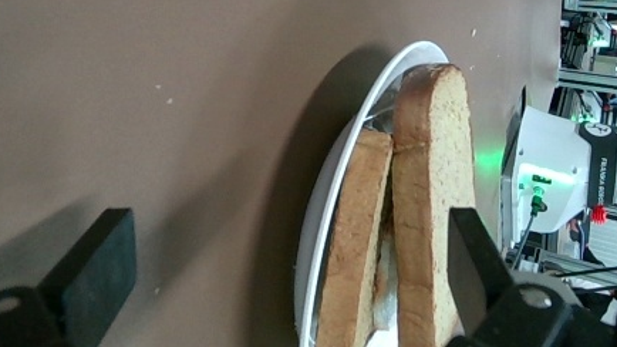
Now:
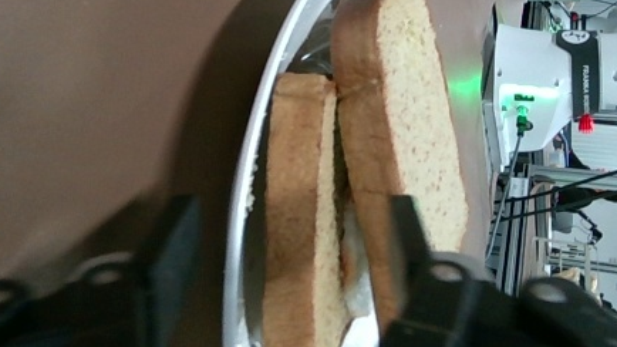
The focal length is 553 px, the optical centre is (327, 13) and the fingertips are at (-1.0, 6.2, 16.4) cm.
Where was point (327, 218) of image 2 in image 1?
[374, 240]
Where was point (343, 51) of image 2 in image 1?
[403, 118]
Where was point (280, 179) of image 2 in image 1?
[349, 204]
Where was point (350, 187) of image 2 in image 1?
[392, 220]
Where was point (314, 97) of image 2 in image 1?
[381, 149]
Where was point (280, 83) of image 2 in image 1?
[359, 135]
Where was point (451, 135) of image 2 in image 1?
[472, 198]
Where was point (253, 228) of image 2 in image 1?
[329, 234]
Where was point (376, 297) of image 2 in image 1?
[401, 313]
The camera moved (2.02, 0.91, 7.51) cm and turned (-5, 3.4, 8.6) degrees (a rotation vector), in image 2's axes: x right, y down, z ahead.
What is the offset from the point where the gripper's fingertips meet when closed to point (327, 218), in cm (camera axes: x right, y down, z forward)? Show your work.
In image 1: (374, 240)
Lens distortion: small
With the camera's turn undone = (374, 240) rotated by (5, -3.4, -8.6) degrees = (369, 178)
Shift in x = 369 − 327 = 42 px
Pixels from centre = 369 − 327 = 42 px
Depth = (focal length × move right − pixels from centre × move ahead) / shift = (553 × 2.02 − 42 × 7.51) / 42 = (1117.06 − 315.42) / 42 = 801.64 / 42 = 19.1 cm
Right of the camera = (x − centre x) × depth / focal length = (327 − 327) × 19.1 / 553 = 0.0 cm
Down from the camera = (y − centre y) × depth / focal length = (218 − 13) × 19.1 / 553 = 7.1 cm
Offset = (right, down, depth) − fingertips = (0.0, 7.1, 19.1) − (-1.0, 6.2, 16.4) = (1.0, 0.9, 2.7) cm
Would closing now pinch that exact spot? no
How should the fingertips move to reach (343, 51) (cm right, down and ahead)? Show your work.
In image 1: (403, 118)
Lens distortion: small
With the camera's turn undone = (403, 118) rotated by (5, -3.4, -8.6) degrees = (380, 58)
Shift in x = 380 − 343 = 37 px
Pixels from centre = 380 − 327 = 53 px
Depth = (focal length × move right − pixels from centre × move ahead) / shift = (553 × 2.02 − 53 × 7.51) / 37 = (1117.06 − 398.03) / 37 = 719.03 / 37 = 19.4 cm
Right of the camera = (x − centre x) × depth / focal length = (343 − 327) × 19.4 / 553 = 0.6 cm
Down from the camera = (y − centre y) × depth / focal length = (51 − 13) × 19.4 / 553 = 1.3 cm
Offset = (right, down, depth) − fingertips = (0.6, 1.3, 19.4) − (-1.0, 6.2, 16.4) = (1.6, -4.9, 3.0) cm
Would closing now pinch that exact spot? no
